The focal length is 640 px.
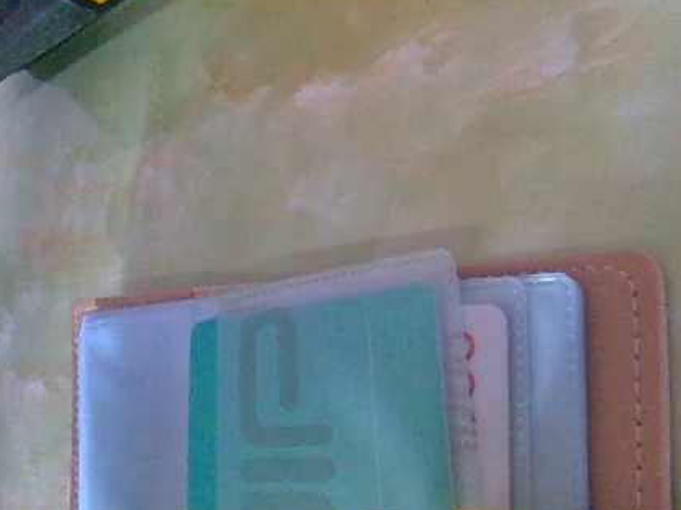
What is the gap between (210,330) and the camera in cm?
12.9

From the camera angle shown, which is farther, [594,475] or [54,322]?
[54,322]

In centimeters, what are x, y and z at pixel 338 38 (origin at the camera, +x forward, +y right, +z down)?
(13.2, 0.0, -4.4)

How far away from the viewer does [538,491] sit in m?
0.084

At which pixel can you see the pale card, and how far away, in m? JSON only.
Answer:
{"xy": [485, 385], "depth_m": 0.090}

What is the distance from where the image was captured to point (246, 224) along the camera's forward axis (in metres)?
0.149

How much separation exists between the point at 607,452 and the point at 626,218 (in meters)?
0.033

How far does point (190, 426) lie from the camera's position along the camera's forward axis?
0.424ft

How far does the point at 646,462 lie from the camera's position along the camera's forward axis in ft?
0.258

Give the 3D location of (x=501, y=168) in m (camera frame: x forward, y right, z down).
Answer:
(0.102, 0.026, -0.014)

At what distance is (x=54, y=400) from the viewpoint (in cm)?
21.2

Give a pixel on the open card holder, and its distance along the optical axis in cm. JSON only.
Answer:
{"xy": [633, 393], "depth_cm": 8.1}

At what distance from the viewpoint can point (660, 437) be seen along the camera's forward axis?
0.078m

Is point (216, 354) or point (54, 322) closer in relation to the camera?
point (216, 354)

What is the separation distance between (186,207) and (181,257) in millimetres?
13

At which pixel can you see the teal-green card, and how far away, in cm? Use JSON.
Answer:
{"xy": [320, 426], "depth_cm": 10.6}

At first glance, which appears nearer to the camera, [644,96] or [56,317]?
[644,96]

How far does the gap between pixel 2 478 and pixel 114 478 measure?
112mm

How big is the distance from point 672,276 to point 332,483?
0.204 ft

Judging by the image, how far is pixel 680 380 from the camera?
0.079 metres
